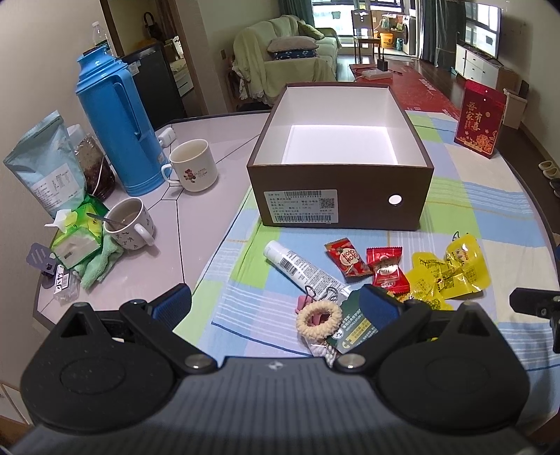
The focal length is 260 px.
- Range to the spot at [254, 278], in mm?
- 359 millimeters
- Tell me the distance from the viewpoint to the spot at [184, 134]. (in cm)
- 72.7 centimeters
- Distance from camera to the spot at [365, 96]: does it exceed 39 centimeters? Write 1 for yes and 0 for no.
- 1
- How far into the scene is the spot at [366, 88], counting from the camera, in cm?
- 51.8 centimeters
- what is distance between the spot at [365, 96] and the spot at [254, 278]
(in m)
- 0.475 meters
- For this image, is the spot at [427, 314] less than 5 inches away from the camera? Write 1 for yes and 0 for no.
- 1
